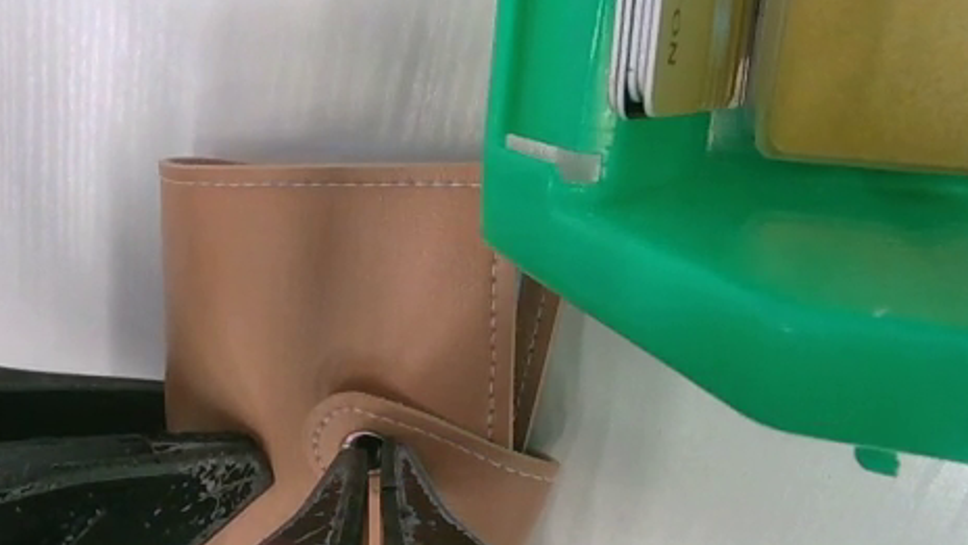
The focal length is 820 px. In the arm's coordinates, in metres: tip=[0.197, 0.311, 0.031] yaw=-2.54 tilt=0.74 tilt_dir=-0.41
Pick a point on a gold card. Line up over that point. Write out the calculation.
Gold card: pixel (908, 51)
Spot straight below the gripper: (422, 423)
Offset right in the image: about 0.074 m
Offset up in the image: about 0.068 m
Image right, in the arm's axes = (cos(yaw), sin(yaw)) = (cos(-2.54), sin(-2.54)) = (-0.824, -0.566)
Image up, in the arm's axes = (-sin(yaw), cos(yaw)) = (0.566, -0.824)
Move = offset right * image right + offset up * image up = 0.074 * (-0.824, -0.566) + 0.068 * (0.566, -0.824) = (-0.022, -0.098) m
New position = tip + move = (0.197, 0.311) + (-0.022, -0.098) = (0.175, 0.213) m
Distance to move = sqrt((-0.022)^2 + (-0.098)^2) = 0.100 m
Lined up before the move (within 0.02 m)? 0.100 >= 0.02, so no
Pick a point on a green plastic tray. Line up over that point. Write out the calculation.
Green plastic tray: pixel (852, 305)
Spot straight below the gripper: (422, 423)
Offset right in the image: about 0.067 m
Offset up in the image: about 0.046 m
Image right, in the arm's axes = (cos(yaw), sin(yaw)) = (cos(-2.54), sin(-2.54)) = (-0.824, -0.566)
Image up, in the arm's axes = (-sin(yaw), cos(yaw)) = (0.566, -0.824)
Move = offset right * image right + offset up * image up = 0.067 * (-0.824, -0.566) + 0.046 * (0.566, -0.824) = (-0.029, -0.076) m
New position = tip + move = (0.197, 0.311) + (-0.029, -0.076) = (0.168, 0.235) m
Distance to move = sqrt((-0.029)^2 + (-0.076)^2) = 0.081 m
Lined up before the move (within 0.02 m)? 0.081 >= 0.02, so no
